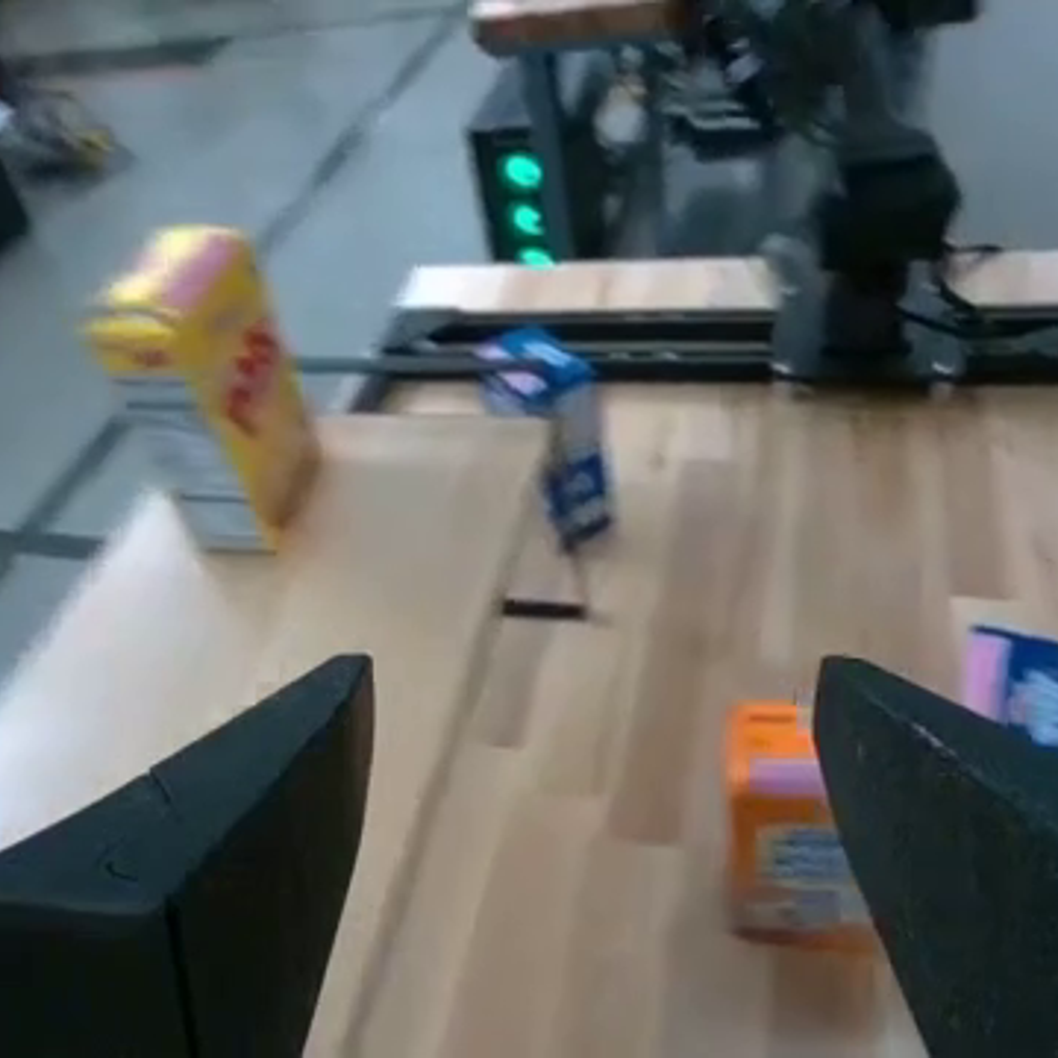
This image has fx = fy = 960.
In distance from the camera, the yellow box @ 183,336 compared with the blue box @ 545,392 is closer.
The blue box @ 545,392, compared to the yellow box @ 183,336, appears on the right side in the image.
